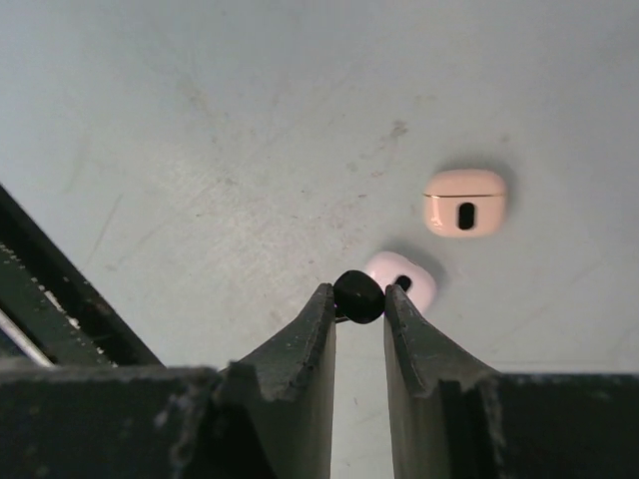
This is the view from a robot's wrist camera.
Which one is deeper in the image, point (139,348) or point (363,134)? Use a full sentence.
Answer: Looking at point (363,134) and point (139,348), the one further back is point (139,348).
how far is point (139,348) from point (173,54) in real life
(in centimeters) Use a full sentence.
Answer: A string stretched from point (173,54) to point (139,348) would measure 23.5 cm.
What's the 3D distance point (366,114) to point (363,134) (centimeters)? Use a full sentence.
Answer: Taking depth into account, point (366,114) and point (363,134) are 1.3 cm apart.
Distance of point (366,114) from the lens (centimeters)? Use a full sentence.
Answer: The distance from the camera to point (366,114) is 28.9 cm.
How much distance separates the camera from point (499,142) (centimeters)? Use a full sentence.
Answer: Point (499,142) lies at roughly 27.8 cm from the camera.
